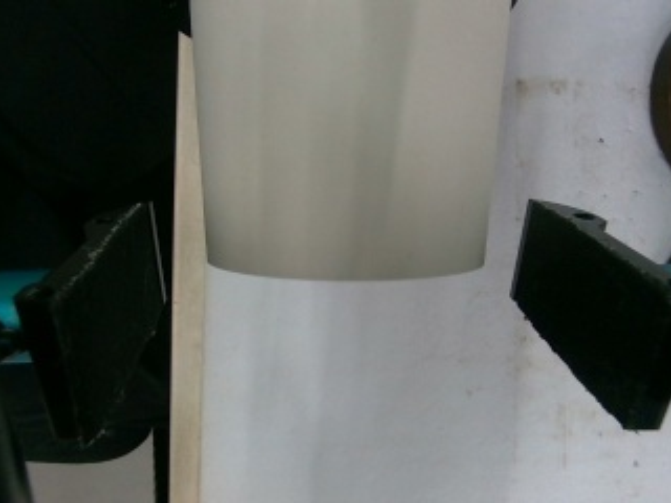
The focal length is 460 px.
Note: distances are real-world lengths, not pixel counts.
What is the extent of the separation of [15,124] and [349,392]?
29.9cm

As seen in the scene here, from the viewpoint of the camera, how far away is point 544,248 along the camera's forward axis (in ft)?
0.32

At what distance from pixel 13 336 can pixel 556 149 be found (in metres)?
0.22

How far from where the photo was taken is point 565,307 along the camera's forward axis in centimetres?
9.0

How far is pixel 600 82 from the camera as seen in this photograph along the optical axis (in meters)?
0.22

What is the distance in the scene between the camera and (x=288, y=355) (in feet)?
0.67

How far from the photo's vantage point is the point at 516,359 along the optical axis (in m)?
0.21

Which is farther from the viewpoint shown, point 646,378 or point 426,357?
point 426,357

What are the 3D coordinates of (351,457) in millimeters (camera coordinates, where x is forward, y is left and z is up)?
(207, -7, -94)

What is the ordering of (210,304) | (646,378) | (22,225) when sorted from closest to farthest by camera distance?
(646,378) < (210,304) < (22,225)

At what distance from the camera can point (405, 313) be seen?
0.21 meters

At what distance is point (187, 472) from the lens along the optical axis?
0.660ft

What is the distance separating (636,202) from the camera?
0.715ft

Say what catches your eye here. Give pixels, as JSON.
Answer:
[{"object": "paper cup", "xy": [344, 135]}]

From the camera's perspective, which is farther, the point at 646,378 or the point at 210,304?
the point at 210,304

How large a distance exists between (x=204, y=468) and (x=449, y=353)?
123mm

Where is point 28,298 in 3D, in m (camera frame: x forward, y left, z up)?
(0.063, 0.045, -0.007)

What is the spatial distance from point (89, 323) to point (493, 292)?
179 millimetres
